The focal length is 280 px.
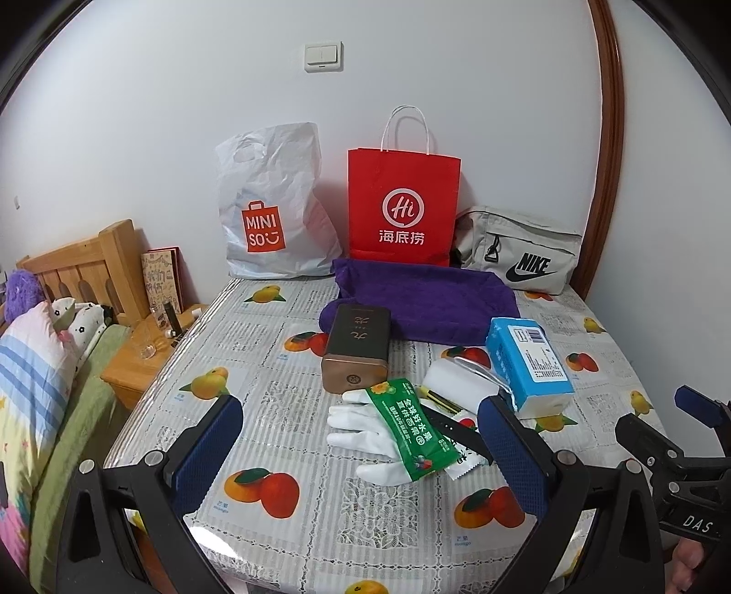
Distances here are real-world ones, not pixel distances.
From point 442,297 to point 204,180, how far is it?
0.683 meters

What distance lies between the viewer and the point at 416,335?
0.439m

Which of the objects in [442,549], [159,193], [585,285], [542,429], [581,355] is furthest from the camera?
[585,285]

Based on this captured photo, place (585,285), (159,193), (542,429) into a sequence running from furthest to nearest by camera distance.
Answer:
(585,285), (159,193), (542,429)

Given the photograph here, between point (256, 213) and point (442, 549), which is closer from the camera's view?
point (442, 549)

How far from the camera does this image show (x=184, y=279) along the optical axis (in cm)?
79.5

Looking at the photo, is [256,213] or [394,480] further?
[256,213]

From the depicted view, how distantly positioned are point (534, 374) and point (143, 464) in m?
0.387

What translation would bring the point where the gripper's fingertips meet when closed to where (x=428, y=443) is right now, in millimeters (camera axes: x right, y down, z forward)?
(71, 97, 136)

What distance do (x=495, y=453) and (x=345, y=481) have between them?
0.222 meters

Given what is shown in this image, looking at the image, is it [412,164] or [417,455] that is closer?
[417,455]

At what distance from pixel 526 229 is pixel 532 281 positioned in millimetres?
125

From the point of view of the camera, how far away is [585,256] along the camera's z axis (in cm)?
65.4

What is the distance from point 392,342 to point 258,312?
0.253 m

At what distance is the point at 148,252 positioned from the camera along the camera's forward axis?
0.706 meters

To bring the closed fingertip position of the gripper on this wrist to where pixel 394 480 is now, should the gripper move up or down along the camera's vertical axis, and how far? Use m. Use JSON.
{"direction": "down", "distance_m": 0.135}

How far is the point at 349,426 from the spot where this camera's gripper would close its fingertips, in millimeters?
189

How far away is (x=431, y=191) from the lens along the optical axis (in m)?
0.516

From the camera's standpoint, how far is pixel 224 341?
16.88 inches

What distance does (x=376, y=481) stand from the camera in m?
0.256

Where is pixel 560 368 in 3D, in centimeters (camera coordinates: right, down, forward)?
(28.1, 7.2, 31.7)

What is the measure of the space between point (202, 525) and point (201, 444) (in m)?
0.243

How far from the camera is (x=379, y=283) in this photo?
1.920ft

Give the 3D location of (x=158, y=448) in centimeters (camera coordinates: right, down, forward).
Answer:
(-25.4, 16.5, 25.5)

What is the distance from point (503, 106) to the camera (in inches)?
18.82

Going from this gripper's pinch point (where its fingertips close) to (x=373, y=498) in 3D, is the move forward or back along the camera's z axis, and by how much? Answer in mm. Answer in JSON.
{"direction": "forward", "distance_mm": 116}

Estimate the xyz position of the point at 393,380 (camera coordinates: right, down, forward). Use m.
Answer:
(0.039, 0.076, 0.331)
